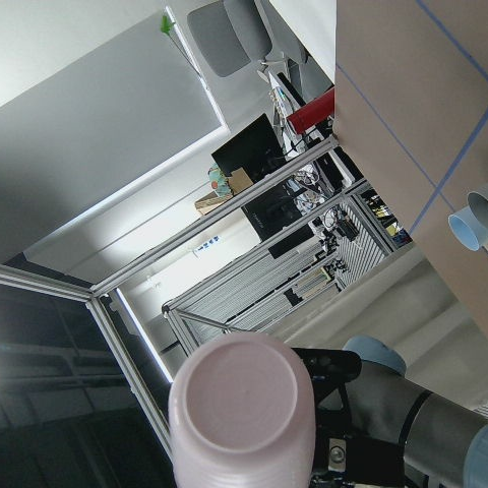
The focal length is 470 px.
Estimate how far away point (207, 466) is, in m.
0.18
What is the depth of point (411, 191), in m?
1.20
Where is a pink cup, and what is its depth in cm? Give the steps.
Location: (241, 412)
Edges: (169, 410), (313, 410)
Size in pixels = 313 − 169 = 144 px
Real size ≈ 5.9 cm
Depth = focal length × real size / size in pixels = 470 × 5.9 / 144 = 19.3 cm
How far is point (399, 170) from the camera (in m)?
1.19
